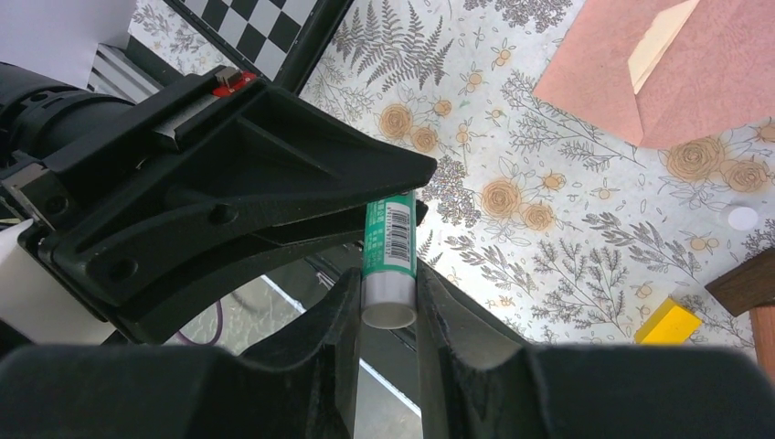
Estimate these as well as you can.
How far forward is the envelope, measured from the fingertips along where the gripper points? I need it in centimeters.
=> 21.9
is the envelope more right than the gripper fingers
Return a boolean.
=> True
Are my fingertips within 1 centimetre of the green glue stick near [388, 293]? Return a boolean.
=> False
